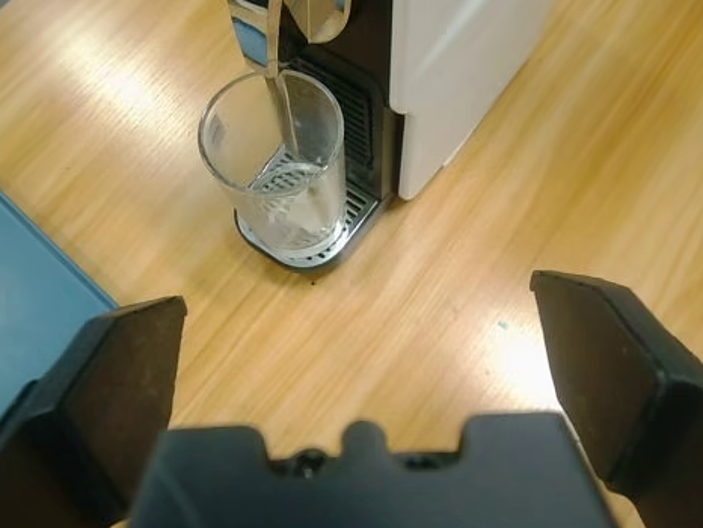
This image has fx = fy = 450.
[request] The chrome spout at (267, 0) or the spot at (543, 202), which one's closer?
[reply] the chrome spout at (267, 0)
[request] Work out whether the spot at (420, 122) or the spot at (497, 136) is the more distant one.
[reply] the spot at (497, 136)
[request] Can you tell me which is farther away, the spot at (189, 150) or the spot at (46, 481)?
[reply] the spot at (189, 150)
